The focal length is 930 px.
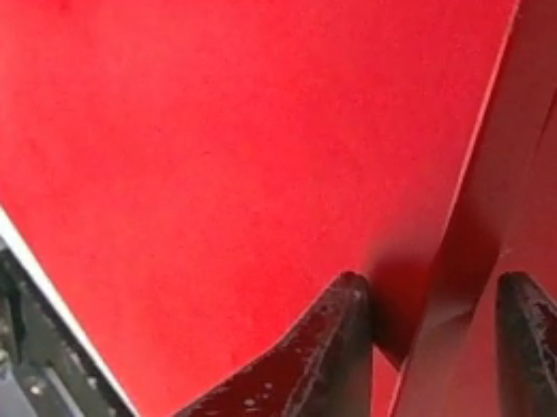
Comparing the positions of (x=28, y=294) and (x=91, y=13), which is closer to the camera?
(x=91, y=13)

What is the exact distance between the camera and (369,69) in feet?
0.44

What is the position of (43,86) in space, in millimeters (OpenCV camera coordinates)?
(-61, -33, 261)

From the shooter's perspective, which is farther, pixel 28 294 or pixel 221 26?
pixel 28 294

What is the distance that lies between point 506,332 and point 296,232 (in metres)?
0.05

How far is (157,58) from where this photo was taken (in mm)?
196

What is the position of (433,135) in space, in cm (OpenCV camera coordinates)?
(2.1, -1.0, 12.3)

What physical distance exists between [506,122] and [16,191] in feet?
0.72

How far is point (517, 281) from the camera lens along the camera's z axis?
5.14 inches

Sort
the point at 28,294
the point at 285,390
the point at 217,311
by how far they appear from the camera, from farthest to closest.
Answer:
the point at 28,294, the point at 217,311, the point at 285,390

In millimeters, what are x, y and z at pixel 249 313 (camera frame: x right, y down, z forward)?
(-5, 21, 187)

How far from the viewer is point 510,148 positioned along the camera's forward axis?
0.394ft

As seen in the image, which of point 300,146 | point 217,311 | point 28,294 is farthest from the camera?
point 28,294

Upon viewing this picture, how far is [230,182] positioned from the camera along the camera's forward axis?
18.1 cm

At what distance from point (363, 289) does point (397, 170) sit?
0.02m

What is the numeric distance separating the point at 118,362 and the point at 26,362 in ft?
1.59

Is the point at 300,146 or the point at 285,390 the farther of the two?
the point at 300,146

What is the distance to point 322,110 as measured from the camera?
0.15m

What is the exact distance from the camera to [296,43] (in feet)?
0.49

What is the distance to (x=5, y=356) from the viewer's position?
30.47 inches

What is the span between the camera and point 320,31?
0.14 meters

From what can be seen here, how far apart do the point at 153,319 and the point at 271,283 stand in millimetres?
66

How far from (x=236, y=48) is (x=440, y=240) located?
0.192 feet
